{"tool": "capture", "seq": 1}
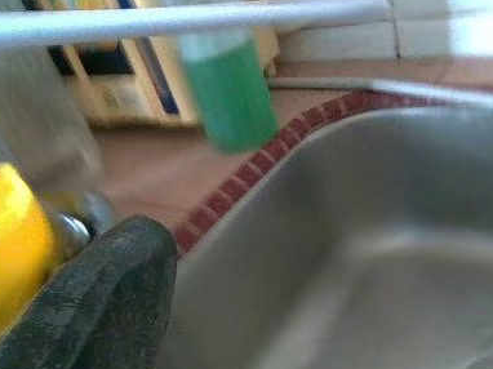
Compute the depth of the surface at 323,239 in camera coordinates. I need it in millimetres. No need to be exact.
458 mm
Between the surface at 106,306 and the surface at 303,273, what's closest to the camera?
the surface at 106,306
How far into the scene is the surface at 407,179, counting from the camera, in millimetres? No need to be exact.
442 mm
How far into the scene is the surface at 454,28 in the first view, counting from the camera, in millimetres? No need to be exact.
442 mm
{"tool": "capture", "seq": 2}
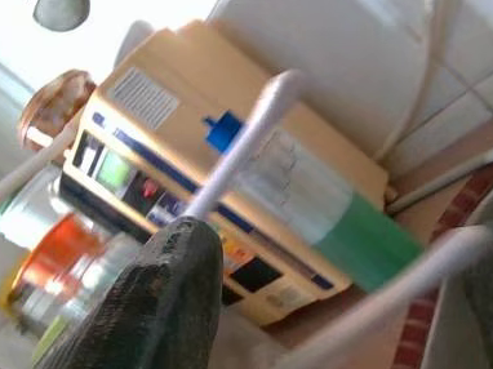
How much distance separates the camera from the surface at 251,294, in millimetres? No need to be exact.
512 mm
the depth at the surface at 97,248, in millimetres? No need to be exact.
444 mm
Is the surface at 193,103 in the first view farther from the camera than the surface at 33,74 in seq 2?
no
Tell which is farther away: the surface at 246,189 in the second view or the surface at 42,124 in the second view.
the surface at 42,124 in the second view
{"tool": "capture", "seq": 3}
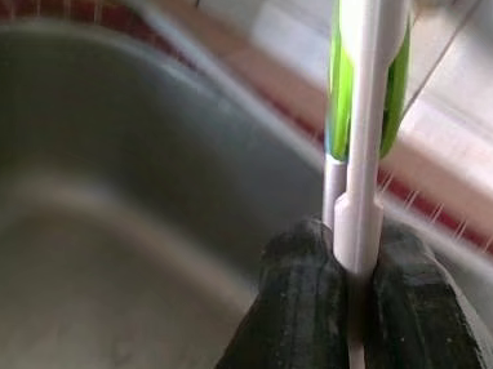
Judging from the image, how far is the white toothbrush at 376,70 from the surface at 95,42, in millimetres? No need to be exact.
309 mm
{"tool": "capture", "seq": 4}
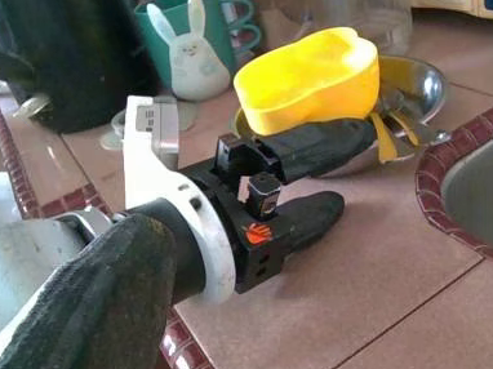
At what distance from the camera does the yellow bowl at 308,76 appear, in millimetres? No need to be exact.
407 mm
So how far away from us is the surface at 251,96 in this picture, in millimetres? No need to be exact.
371 mm
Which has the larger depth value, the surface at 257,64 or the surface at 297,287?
the surface at 257,64
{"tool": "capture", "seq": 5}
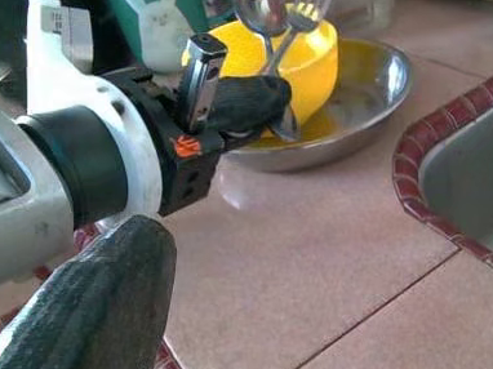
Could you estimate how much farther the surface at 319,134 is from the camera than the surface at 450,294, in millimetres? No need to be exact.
127 mm
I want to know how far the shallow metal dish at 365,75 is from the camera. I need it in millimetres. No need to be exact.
377 mm
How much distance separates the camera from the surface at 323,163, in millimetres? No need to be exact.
325 mm
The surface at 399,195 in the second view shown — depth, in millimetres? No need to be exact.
514 mm
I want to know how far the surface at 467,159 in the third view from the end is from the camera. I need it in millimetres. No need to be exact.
370 mm
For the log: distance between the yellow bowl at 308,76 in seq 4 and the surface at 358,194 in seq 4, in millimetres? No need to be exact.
126 mm
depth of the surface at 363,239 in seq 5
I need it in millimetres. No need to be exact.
265 mm
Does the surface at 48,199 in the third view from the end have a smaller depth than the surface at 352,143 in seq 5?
no
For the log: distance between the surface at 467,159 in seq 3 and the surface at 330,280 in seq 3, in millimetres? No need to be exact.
338 mm
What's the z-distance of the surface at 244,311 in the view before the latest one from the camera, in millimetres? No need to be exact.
268 mm
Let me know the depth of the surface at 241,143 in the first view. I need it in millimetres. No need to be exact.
415 mm
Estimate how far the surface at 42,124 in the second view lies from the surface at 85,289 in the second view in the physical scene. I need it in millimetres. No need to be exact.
231 mm
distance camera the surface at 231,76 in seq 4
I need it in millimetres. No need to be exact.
518 mm
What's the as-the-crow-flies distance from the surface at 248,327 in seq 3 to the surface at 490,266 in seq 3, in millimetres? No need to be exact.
271 mm
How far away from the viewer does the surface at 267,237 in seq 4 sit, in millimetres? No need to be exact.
230 mm
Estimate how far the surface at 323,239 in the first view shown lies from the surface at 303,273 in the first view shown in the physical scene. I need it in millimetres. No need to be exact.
38 mm
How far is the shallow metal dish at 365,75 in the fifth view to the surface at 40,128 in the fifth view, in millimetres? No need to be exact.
251 mm
